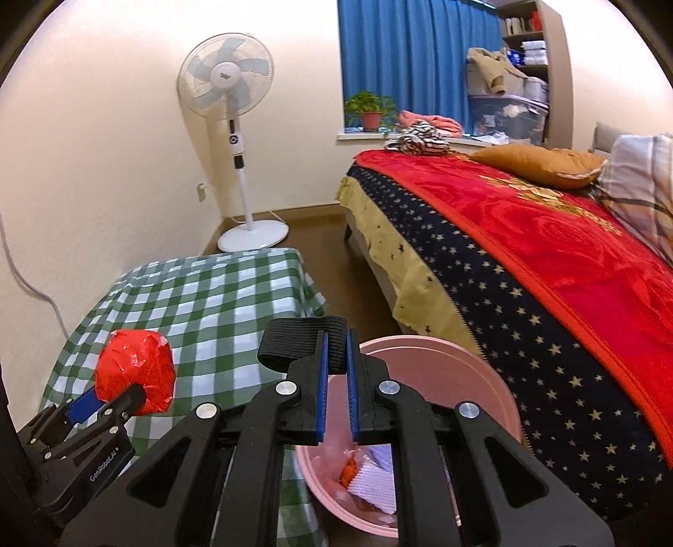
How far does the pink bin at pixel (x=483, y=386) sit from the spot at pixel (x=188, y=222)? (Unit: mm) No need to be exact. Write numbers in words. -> one thousand one hundred seventy-five millimetres
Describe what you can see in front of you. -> A bedroom with a bed under a red cover and a starry dark cloth, a white standing fan, a green checked cloth, a pink tub with cloths in it, and my black gripper holding a dark ribbed item in the foreground.
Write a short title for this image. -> Robot gripper at work in a bedroom
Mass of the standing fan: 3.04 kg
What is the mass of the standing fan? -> The standing fan has a mass of 3.04 kg.
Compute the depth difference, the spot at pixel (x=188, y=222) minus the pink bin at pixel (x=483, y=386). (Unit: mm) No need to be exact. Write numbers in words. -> seven hundred twenty-nine millimetres
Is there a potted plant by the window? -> Yes, a green plant in a pot sits on the windowsill.
